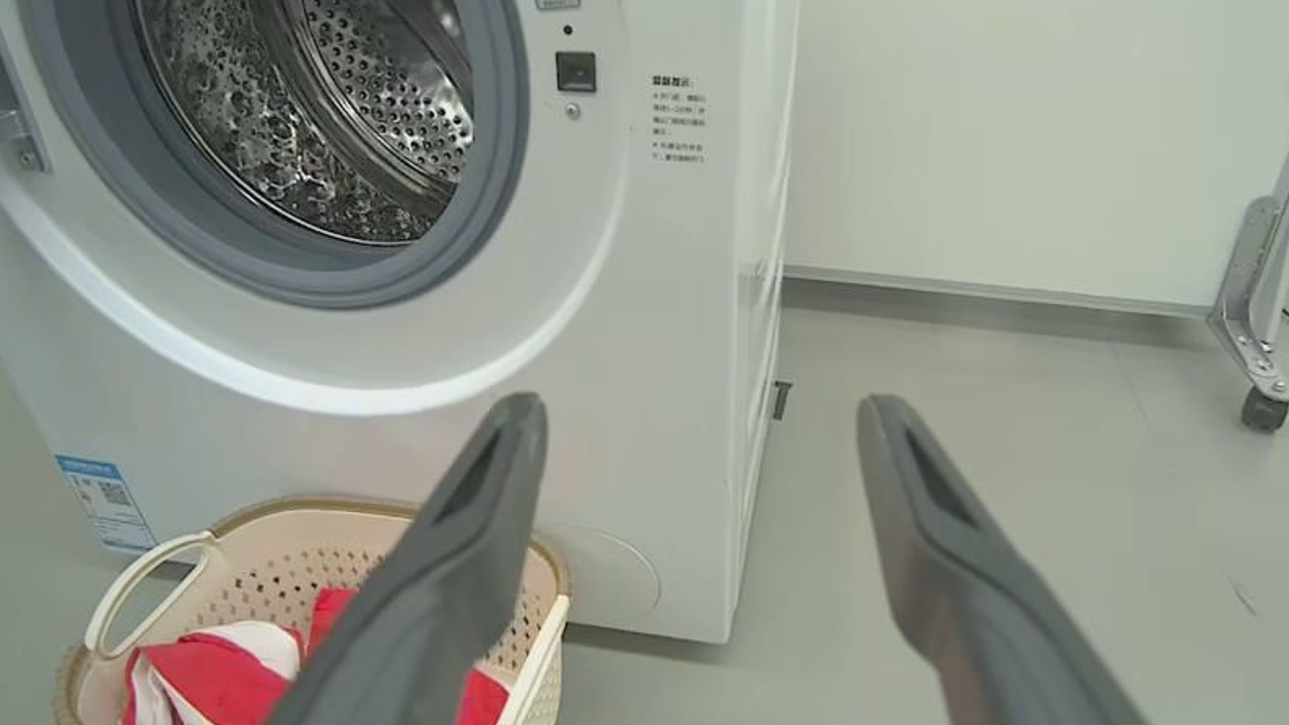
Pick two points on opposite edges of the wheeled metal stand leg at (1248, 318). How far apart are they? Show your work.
Physical size ≈ 24.7 cm
Opposite edges: (1242, 223), (1257, 429)
Size in the image = √((1257 - 1242)² + (429 - 223)²) = 207 px
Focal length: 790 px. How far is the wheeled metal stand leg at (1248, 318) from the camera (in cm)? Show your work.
Distance from the camera = focal length × physical size / size in the image = 790 × 24.7 / 207 = 94.3 cm
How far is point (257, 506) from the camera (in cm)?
57.8
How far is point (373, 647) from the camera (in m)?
0.07
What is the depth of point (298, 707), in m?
0.07
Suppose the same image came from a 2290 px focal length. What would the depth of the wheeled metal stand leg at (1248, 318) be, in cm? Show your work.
Distance from the camera = focal length × physical size / size in the image = 2290 × 24.7 / 207 = 273.3 cm
